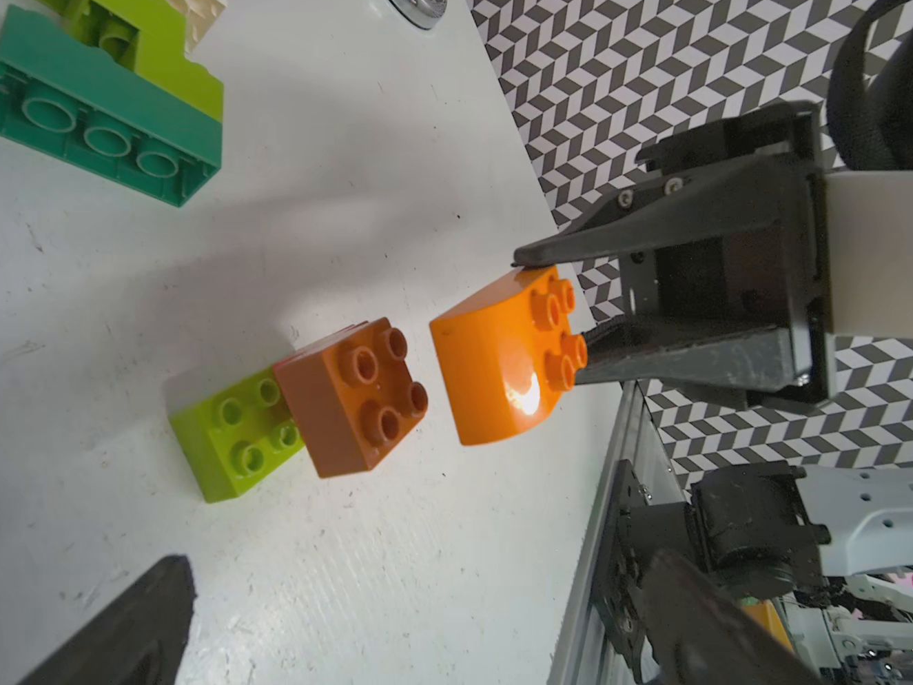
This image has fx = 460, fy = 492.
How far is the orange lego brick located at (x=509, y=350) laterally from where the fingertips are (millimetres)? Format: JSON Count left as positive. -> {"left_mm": -28}
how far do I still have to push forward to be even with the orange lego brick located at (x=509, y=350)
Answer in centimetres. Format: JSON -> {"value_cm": 3.6}
